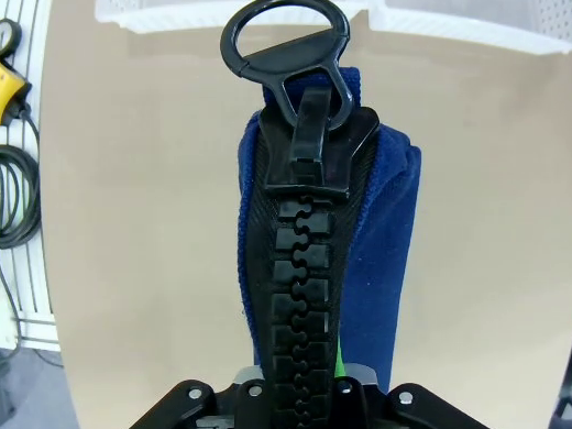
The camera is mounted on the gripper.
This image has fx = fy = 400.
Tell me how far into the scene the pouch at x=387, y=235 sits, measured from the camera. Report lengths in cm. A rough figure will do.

14 cm

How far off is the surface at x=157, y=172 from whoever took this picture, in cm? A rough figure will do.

35 cm

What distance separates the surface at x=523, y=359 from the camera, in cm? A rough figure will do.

38 cm

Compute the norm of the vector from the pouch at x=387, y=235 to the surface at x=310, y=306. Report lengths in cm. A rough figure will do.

6 cm

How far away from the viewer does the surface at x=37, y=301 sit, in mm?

497 mm

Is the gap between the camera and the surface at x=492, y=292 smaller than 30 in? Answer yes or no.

yes

